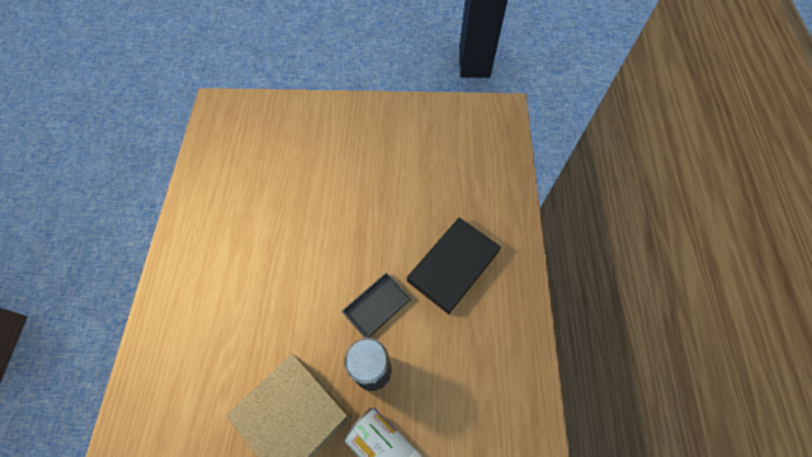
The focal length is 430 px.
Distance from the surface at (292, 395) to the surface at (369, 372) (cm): 14.0 cm
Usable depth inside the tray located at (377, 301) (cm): 1.3 cm
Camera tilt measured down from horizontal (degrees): 64°
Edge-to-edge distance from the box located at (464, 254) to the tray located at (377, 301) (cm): 1.8 cm
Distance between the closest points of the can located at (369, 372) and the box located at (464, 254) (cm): 12.8 cm
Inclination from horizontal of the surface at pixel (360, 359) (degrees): 0°
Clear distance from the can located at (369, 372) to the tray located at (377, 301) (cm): 2.1 cm
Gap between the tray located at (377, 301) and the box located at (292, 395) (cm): 10.3 cm
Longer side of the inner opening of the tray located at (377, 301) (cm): 10.3 cm
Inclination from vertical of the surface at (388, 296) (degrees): 90°
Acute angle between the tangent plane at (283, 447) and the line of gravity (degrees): 90°
